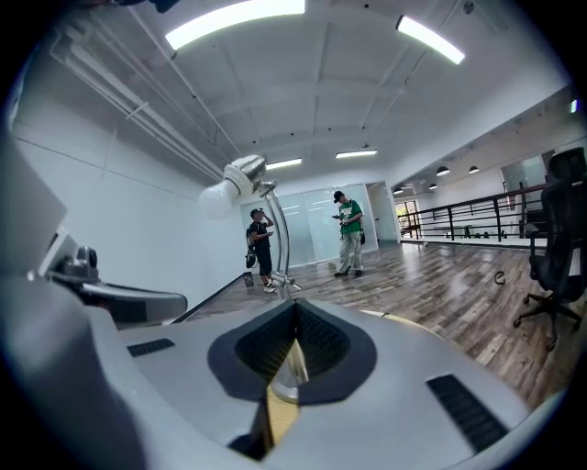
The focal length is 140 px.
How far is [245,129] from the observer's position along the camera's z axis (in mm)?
3012

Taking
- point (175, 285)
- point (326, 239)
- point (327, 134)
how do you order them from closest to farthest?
point (175, 285) < point (327, 134) < point (326, 239)

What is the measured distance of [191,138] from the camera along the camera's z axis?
243.0 cm

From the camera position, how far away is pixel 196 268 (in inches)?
95.52

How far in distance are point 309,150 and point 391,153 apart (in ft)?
9.387

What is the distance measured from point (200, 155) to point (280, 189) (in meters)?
2.898

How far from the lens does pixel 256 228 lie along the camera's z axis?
264.5 centimetres

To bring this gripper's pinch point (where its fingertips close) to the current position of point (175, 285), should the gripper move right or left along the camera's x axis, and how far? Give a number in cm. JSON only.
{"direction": "left", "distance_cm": 198.5}

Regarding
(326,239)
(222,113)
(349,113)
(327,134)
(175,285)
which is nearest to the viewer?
(175,285)

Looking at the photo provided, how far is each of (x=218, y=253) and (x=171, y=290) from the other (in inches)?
64.86

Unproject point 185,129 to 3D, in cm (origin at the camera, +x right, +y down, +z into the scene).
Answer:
(-241.9, -226.0, 219.0)

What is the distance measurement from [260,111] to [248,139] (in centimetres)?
100.1

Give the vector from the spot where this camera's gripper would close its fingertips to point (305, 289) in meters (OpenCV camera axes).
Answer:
(0.227, 1.059, 2.406)

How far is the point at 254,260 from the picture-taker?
2.740m

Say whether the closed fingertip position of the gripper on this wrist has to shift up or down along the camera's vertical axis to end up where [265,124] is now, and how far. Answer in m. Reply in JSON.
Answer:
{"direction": "up", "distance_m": 2.802}

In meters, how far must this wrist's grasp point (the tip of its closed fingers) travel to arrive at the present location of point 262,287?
3.257

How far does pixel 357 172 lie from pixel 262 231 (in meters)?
4.107

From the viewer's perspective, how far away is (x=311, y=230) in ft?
15.207

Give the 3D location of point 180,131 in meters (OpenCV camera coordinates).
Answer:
(-2.459, -2.147, 2.081)

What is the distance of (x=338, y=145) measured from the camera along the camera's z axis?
4110 millimetres

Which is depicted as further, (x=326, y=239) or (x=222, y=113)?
(x=326, y=239)

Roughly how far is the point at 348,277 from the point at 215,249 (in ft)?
10.455

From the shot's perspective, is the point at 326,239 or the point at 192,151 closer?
the point at 192,151

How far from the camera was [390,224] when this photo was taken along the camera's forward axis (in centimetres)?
455.7

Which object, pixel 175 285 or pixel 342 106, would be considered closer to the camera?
pixel 175 285

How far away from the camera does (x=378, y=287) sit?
187.3 cm

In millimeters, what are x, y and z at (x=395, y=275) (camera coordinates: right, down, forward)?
(1797, 791, 2071)
